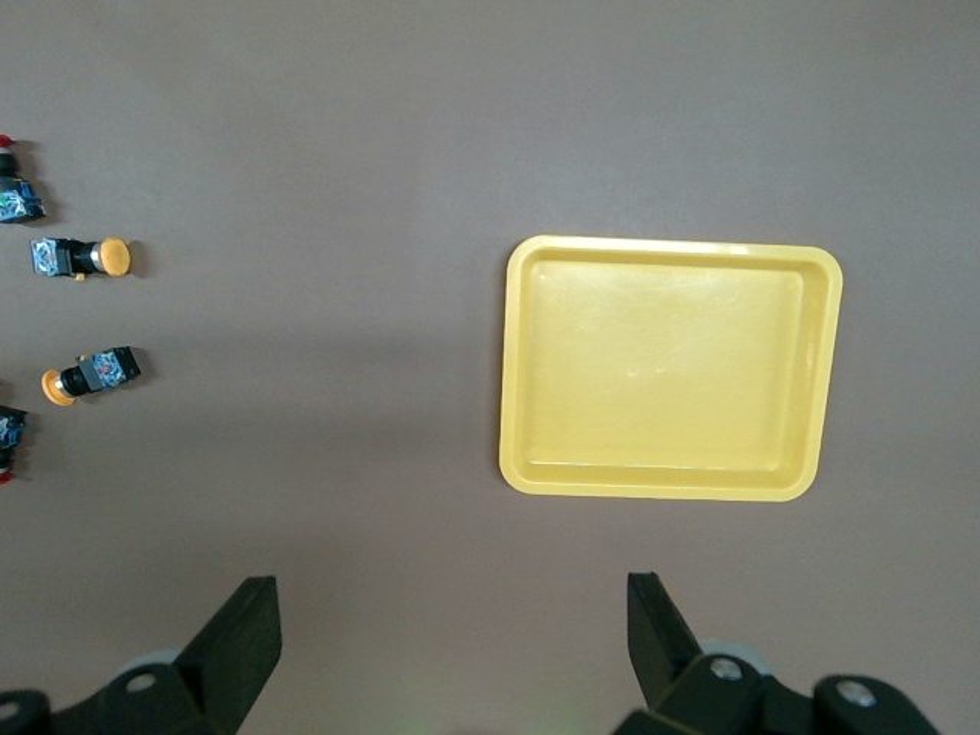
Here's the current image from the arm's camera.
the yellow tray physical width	33.6 centimetres
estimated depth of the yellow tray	62.5 centimetres
